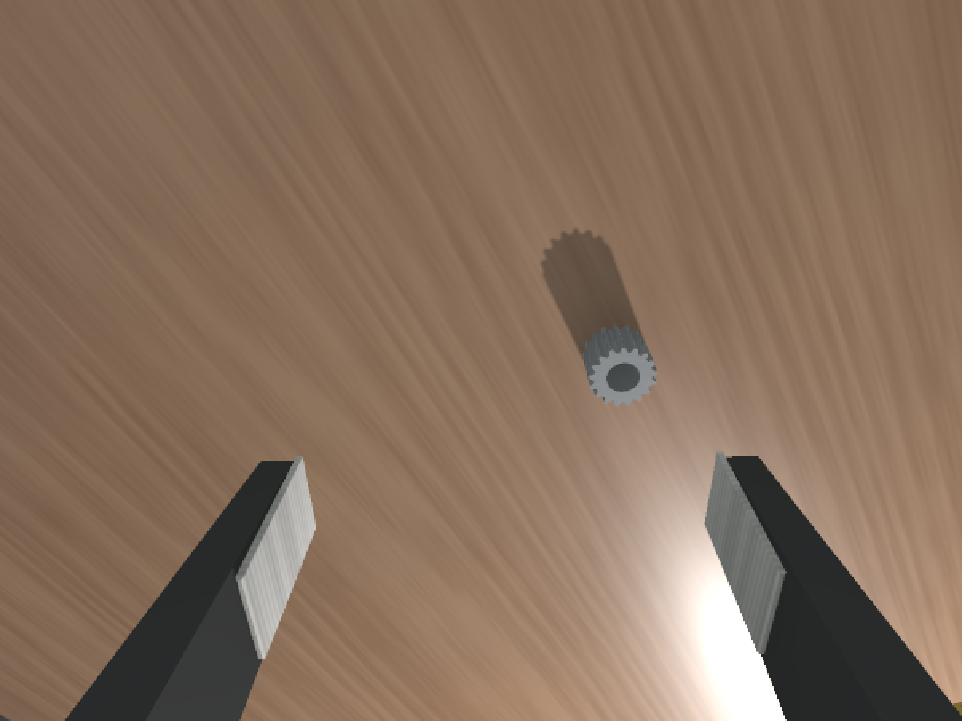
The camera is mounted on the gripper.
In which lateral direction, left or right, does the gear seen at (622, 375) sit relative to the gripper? Right, no doubt.
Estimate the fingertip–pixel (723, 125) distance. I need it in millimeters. Distance is 162 millimeters.
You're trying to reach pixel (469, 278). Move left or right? Left for pixel (469, 278).
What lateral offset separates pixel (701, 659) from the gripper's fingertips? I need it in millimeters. Looks like 108 millimeters to the right.
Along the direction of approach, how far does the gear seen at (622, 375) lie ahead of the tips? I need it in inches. About 5.1 inches, forward only.
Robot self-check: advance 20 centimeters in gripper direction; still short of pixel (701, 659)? No
